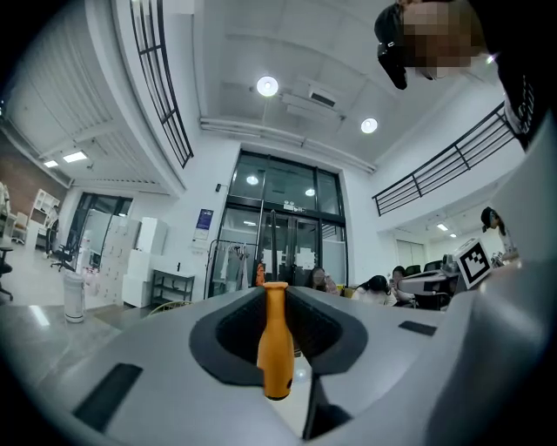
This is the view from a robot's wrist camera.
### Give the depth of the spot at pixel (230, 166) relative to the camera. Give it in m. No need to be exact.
3.03m

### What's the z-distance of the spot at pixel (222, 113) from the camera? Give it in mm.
3369mm

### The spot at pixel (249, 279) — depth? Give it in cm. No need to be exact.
260cm

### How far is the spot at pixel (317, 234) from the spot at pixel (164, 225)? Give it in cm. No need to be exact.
350cm

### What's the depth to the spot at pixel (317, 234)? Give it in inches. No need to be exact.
131in

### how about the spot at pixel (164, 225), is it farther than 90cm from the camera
yes

